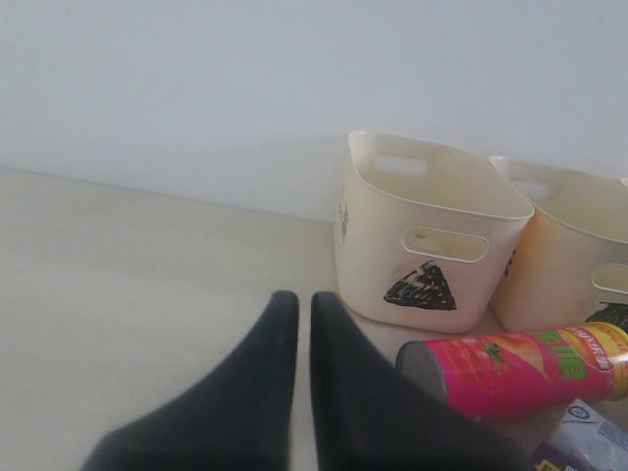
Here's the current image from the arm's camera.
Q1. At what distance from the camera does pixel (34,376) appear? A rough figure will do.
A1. About 35 cm.

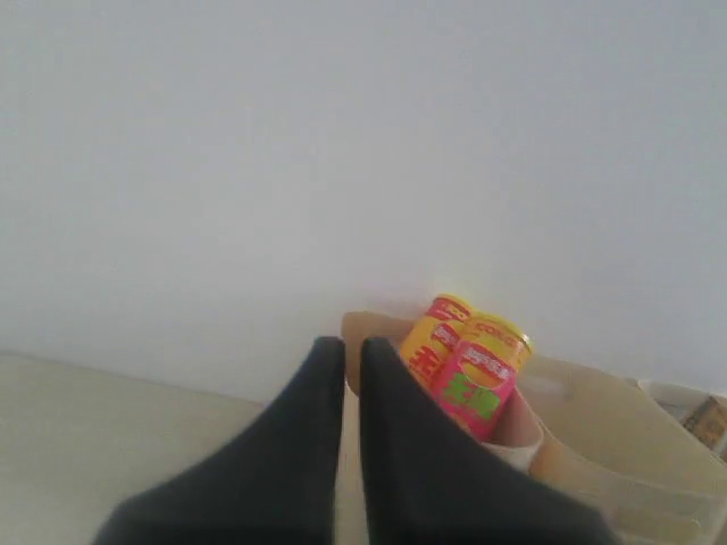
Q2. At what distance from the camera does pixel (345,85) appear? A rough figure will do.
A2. About 57 cm.

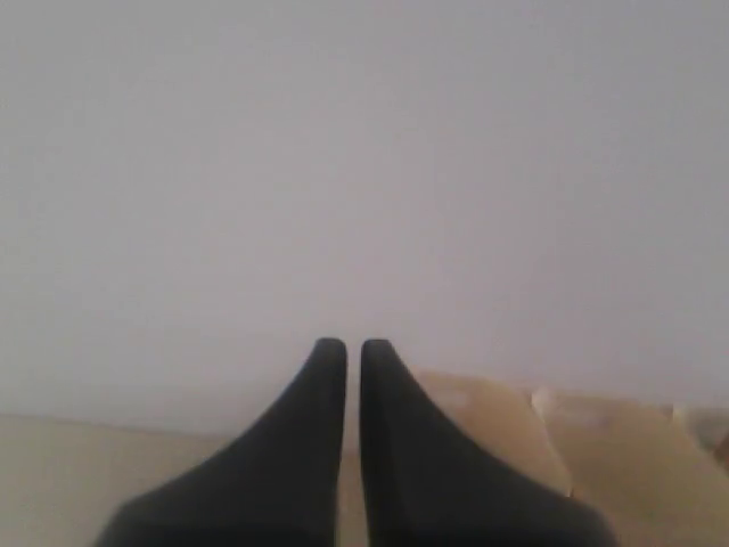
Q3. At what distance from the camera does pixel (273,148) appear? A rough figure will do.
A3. About 61 cm.

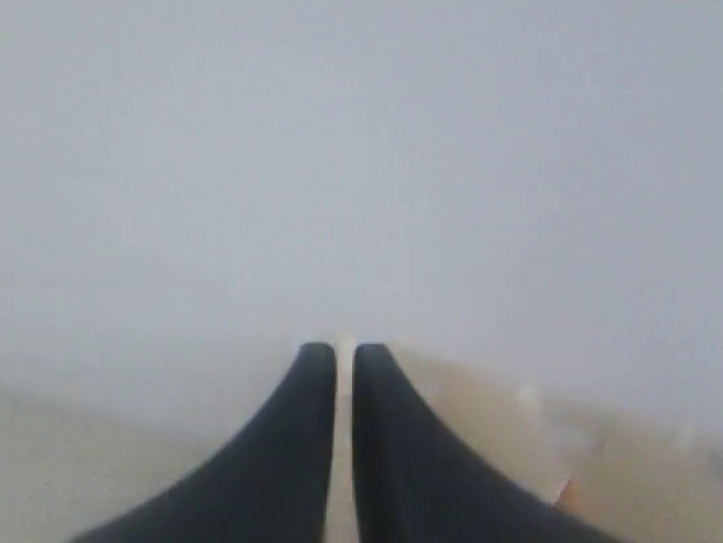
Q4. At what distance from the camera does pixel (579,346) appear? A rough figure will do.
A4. About 54 cm.

